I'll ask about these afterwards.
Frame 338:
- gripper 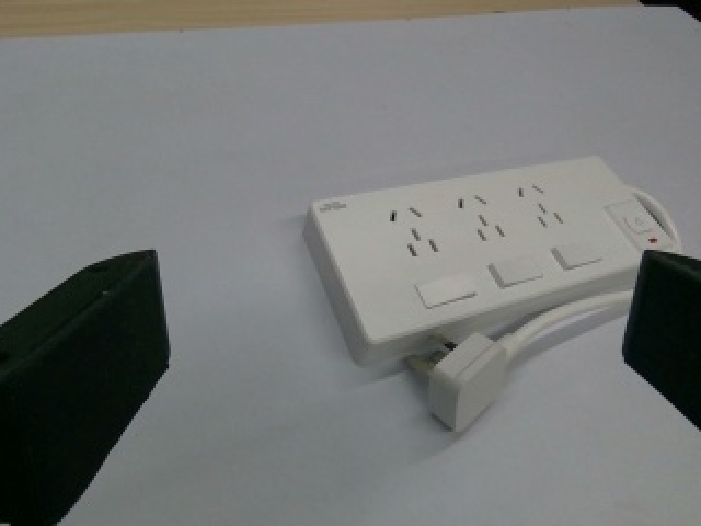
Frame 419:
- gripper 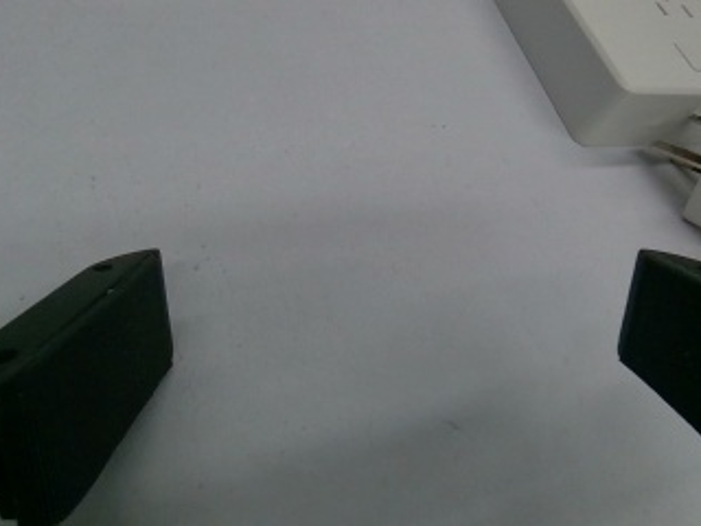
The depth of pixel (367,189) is 5 inches.
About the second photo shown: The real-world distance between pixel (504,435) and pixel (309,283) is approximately 2 inches.
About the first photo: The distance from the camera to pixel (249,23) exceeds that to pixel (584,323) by 4 inches.
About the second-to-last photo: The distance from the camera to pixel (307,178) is 12 inches.
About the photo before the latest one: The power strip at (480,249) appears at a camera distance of 10 inches.
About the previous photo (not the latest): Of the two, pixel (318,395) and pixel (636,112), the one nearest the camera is pixel (318,395).
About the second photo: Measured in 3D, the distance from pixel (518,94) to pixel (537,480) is 5 inches.
